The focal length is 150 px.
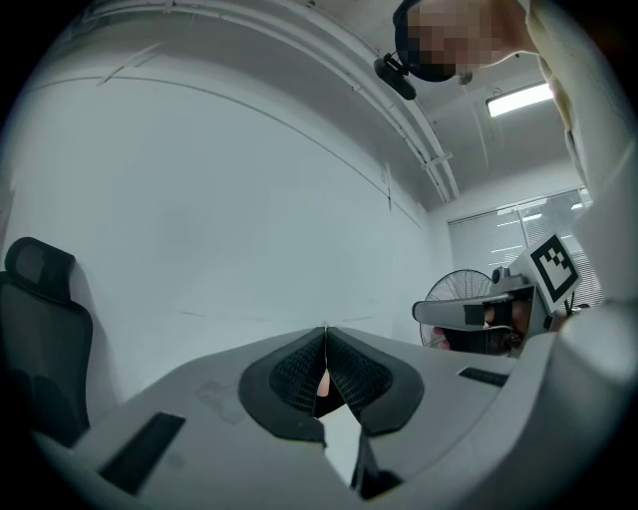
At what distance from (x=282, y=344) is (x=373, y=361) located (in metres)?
0.052

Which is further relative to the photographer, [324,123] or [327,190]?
[324,123]

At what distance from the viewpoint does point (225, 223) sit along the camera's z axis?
0.500 metres

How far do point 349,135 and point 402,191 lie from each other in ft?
2.882

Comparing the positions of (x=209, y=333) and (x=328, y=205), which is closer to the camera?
(x=209, y=333)

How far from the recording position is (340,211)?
87.3cm

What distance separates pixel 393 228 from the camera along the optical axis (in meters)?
1.234

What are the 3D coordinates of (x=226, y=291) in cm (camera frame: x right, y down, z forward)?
(-33.2, 12.9, 46.8)

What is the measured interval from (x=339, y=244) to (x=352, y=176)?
56.5 cm

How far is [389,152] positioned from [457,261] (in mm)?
1729

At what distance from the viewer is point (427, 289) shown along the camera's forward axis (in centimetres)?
159.8

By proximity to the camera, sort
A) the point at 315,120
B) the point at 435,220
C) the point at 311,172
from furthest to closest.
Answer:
the point at 435,220 → the point at 315,120 → the point at 311,172

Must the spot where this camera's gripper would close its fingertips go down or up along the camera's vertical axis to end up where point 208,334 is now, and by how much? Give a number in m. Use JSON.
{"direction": "down", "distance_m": 0.216}

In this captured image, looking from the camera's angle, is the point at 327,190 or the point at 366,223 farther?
the point at 366,223

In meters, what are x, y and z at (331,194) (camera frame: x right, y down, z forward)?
(0.059, -0.356, 0.853)

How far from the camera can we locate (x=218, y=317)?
1.423 ft

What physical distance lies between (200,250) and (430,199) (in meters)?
2.893

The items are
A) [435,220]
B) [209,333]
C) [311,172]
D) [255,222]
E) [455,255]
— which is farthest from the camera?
[435,220]

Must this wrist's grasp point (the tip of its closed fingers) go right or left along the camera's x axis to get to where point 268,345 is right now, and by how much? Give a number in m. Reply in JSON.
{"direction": "left", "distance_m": 0.039}

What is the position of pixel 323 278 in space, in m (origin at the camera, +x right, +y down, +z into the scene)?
(0.010, 0.117, 0.724)

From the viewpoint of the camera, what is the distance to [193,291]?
1.317 ft

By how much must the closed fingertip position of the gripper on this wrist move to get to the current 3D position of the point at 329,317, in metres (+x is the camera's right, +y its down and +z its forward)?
(0.031, 0.255, 0.593)

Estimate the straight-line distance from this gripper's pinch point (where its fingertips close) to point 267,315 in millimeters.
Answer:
513

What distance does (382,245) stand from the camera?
1084 millimetres

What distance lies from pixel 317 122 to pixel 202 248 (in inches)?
45.79

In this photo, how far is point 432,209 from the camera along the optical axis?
2038 millimetres

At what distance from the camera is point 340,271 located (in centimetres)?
79.4
